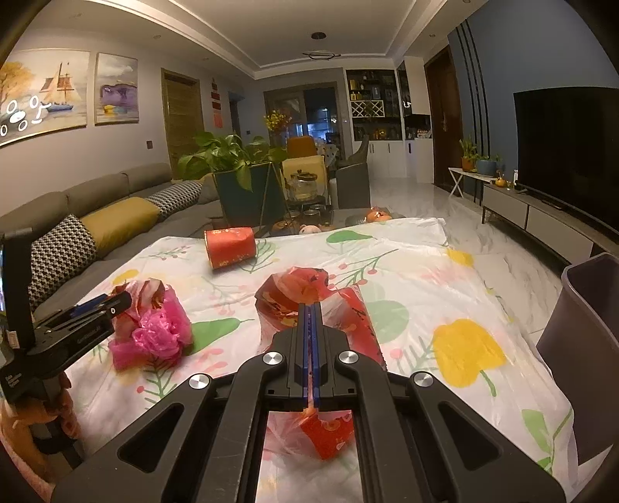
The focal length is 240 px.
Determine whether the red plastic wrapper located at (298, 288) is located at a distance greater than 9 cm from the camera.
yes
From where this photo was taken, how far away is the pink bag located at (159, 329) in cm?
18.8 cm
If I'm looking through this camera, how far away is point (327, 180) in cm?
211.5 cm
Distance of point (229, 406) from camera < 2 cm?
no
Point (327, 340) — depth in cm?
9.1 cm
